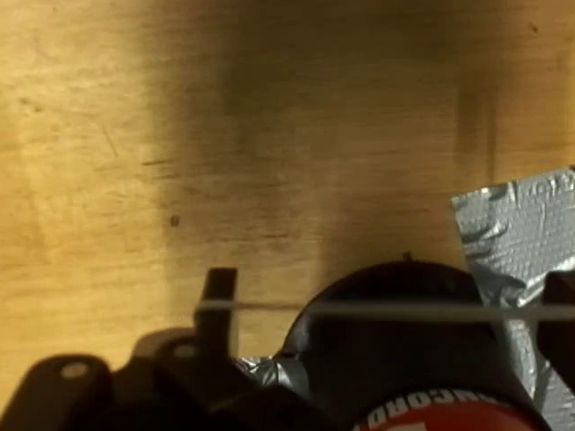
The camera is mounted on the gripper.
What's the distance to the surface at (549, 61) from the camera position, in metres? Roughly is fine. About 0.23 metres.
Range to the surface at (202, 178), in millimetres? The camera is 248 millimetres from the surface at (202, 178).
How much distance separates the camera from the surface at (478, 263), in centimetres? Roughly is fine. Somewhere near 26 centimetres.
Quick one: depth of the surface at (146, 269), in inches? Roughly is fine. Around 10 inches.
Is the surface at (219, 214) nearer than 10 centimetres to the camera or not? no
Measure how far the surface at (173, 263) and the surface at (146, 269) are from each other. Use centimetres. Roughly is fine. 1 centimetre or so.
